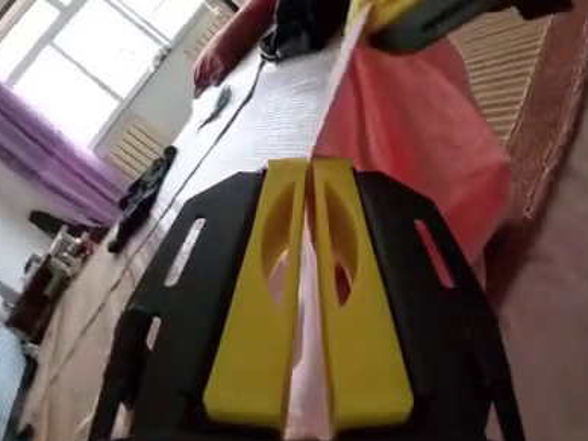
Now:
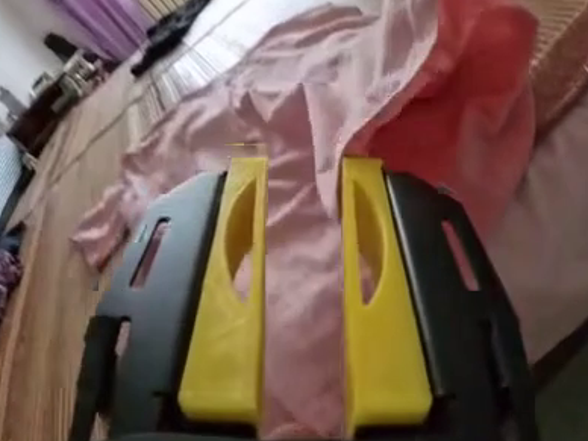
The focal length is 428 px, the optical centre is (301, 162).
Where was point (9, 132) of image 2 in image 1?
[8, 321]
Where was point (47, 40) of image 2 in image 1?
[32, 218]
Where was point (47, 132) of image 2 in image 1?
[45, 318]
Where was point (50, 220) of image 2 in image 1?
[55, 421]
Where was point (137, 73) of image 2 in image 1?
[115, 251]
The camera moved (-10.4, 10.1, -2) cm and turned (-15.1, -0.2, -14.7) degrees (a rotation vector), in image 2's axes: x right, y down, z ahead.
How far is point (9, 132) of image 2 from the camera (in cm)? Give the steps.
Same point in image 1: (8, 321)
Lens distortion: too large to triangulate
Depth ≈ 272.4 cm
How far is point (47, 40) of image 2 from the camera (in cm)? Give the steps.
Same point in image 1: (32, 218)
Lens distortion: too large to triangulate
Depth ≈ 466.0 cm
